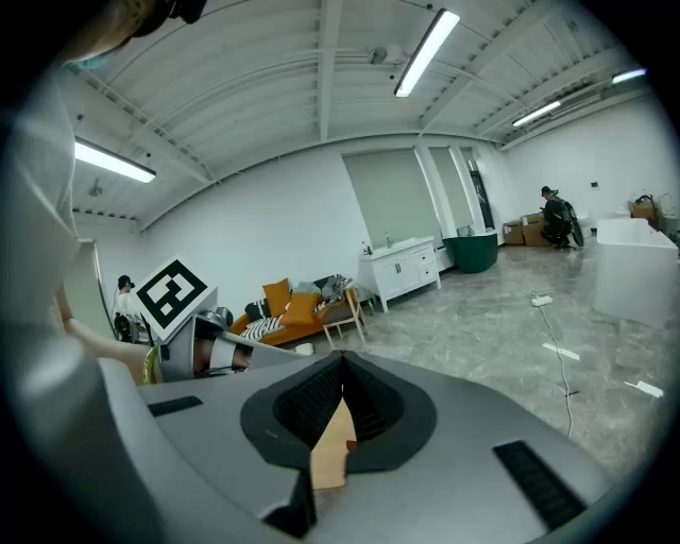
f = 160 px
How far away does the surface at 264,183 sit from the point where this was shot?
approx. 2.17 meters
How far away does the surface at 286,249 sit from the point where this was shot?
approx. 2.32 meters
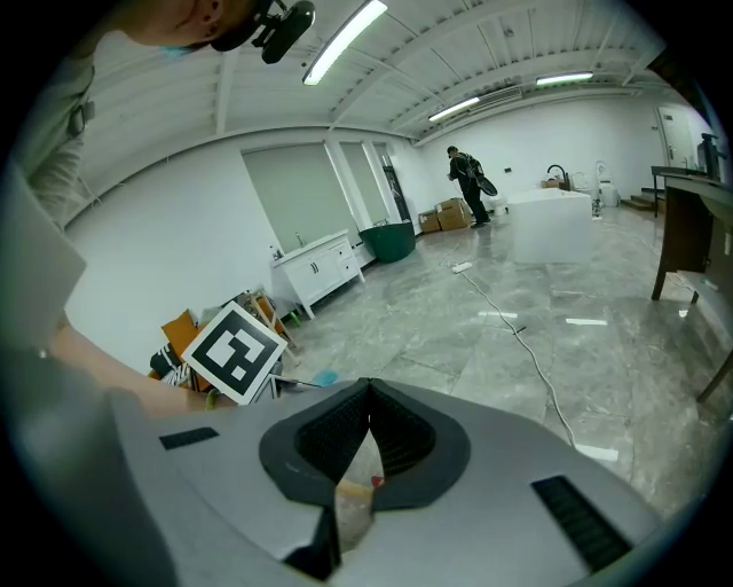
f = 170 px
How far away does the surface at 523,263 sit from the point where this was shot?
approx. 1.29 meters
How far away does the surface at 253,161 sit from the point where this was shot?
approx. 1.82 meters
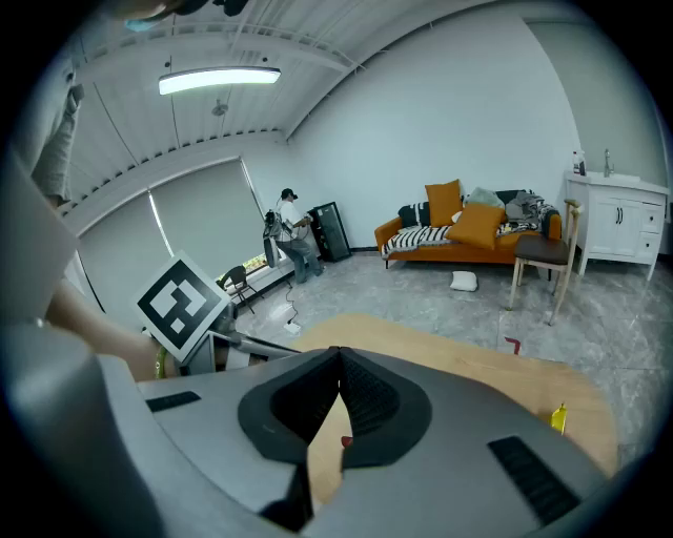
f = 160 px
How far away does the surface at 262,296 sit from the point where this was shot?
approx. 2.56 meters
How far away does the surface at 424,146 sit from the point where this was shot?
approx. 1.41 meters
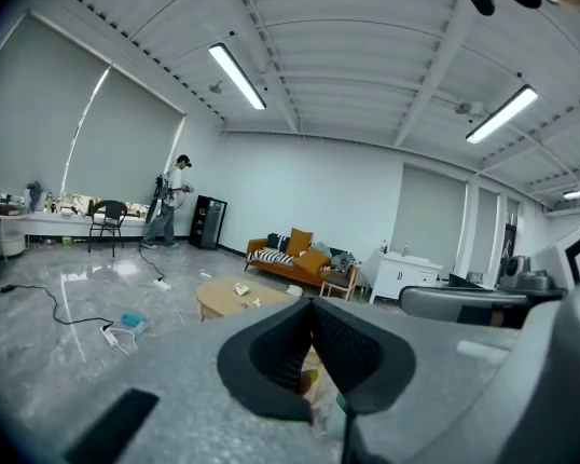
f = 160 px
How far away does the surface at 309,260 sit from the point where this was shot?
approx. 2.36 meters
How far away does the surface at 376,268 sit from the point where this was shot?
approx. 2.33 meters
